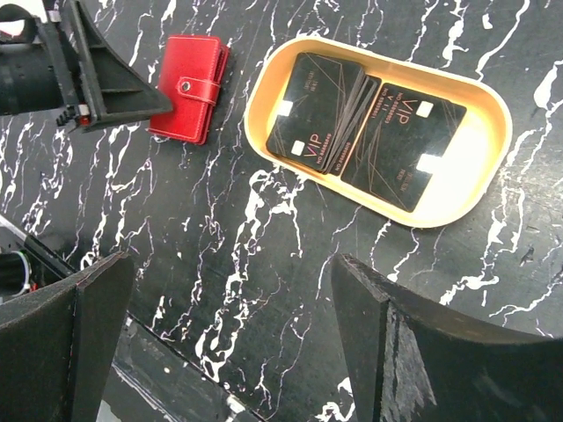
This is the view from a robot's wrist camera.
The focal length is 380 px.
[request] How far forward until the jaws are level with the black VIP card at (x=413, y=122)? Measure in centimetres. No need to be exact. Tell me briefly.
[reply] 16cm along the approach axis.
[request] Sideways distance, fingertips to the red card holder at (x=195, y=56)? Measure in centimetres. No need to be exact. Tell me briefly.
[reply] Around 4cm left.
[request] Whether the black VIP card at (x=413, y=122) is to the gripper's right.
[reply] yes
[request] Relative to the gripper, how far over to the left or right is the gold tray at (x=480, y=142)? Measure in centimetres. No need to be exact. Tell me briefly.
[reply] Maybe 17cm right.
